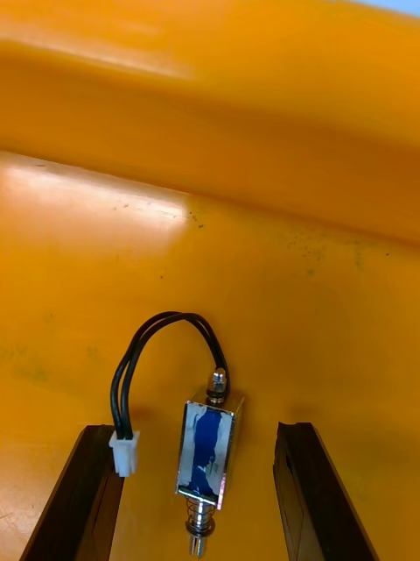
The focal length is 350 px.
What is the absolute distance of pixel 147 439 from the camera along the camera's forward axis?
0.115 m

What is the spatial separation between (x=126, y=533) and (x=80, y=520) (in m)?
0.066

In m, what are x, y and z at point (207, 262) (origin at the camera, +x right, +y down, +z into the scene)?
(0.002, -0.003, 0.110)

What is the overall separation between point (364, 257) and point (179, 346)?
0.216 ft

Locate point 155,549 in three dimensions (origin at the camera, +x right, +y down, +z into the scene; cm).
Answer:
(-1.6, 9.7, 11.9)

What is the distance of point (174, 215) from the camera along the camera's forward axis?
108mm

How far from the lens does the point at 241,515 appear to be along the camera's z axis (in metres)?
0.118

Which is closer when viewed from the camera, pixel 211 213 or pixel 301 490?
pixel 301 490

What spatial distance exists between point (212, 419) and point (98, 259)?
6.0 centimetres

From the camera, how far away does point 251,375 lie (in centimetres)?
11.3

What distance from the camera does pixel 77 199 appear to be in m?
0.108

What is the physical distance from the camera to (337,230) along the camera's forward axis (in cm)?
10.7

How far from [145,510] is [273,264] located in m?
0.095

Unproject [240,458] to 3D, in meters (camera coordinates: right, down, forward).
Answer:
(0.013, 0.063, 0.116)

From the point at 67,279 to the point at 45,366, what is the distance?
0.099ft

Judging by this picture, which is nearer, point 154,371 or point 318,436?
point 318,436

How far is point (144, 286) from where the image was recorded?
11.0 centimetres

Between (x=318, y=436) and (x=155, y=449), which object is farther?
(x=155, y=449)

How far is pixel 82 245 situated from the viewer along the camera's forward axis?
0.109 meters

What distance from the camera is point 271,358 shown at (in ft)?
0.369

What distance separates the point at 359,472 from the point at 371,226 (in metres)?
0.084
